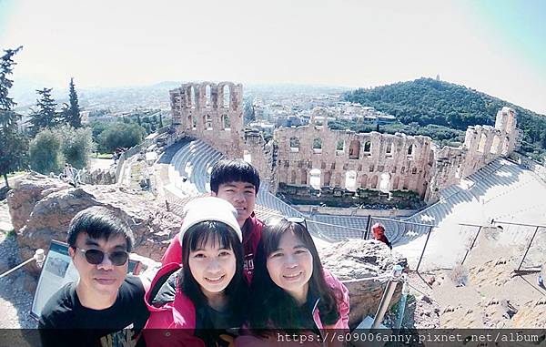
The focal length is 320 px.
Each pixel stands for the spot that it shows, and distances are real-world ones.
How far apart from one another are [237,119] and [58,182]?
54.9 ft

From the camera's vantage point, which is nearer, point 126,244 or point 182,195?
point 126,244

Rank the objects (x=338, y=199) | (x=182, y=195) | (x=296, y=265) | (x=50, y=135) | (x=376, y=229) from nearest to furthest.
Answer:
1. (x=296, y=265)
2. (x=376, y=229)
3. (x=182, y=195)
4. (x=50, y=135)
5. (x=338, y=199)

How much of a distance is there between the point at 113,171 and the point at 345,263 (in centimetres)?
1450

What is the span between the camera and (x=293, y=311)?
2756 mm

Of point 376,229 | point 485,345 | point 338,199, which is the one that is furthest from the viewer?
point 338,199

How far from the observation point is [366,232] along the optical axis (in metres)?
8.02

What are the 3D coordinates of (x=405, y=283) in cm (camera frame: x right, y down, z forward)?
(184, 153, 452)

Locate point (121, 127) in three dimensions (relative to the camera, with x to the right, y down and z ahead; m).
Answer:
(-16.05, -4.82, 34.41)

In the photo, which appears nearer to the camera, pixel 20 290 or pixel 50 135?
pixel 20 290

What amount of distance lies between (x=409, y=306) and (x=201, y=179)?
14.5 meters

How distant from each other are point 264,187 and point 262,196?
3.03 meters

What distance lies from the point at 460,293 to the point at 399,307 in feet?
9.16

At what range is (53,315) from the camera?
2496 millimetres

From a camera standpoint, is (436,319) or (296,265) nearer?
(296,265)

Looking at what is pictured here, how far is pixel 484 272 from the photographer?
8.07 meters

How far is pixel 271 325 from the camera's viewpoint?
8.89ft

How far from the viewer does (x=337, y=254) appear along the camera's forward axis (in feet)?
18.4

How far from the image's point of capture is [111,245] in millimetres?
2592

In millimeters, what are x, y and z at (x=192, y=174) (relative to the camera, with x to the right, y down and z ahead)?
(-4614, 52, 18609)

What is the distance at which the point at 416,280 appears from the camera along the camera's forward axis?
264 inches

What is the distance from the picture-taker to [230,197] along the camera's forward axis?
11.4 feet

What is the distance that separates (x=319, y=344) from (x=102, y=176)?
588 inches
